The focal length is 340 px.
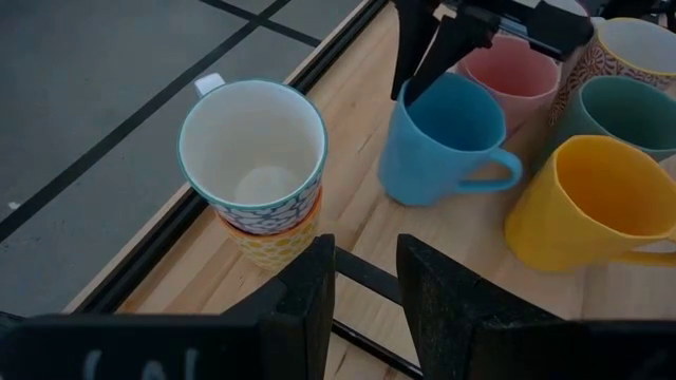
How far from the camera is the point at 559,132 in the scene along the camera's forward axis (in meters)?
0.320

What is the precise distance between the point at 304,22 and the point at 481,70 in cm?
189.2

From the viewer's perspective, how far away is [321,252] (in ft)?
0.296

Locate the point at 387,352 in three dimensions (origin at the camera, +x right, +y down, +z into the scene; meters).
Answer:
(0.037, 0.125, 0.267)

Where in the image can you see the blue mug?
(444,138)

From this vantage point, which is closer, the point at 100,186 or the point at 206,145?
the point at 206,145

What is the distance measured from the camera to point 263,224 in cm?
21.8

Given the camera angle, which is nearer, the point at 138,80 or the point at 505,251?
the point at 505,251

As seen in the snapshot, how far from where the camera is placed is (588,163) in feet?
0.907

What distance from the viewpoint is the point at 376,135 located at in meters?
0.435

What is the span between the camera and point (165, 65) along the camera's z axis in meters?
1.730

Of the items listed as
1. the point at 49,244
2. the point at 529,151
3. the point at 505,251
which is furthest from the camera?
the point at 49,244

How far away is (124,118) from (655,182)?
1802 mm

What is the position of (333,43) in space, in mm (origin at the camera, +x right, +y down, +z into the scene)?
(-11, -223, 510)

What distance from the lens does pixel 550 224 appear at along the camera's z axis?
255 millimetres

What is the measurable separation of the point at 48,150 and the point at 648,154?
1895 mm

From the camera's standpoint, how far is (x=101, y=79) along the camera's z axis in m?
1.666

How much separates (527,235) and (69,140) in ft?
5.890
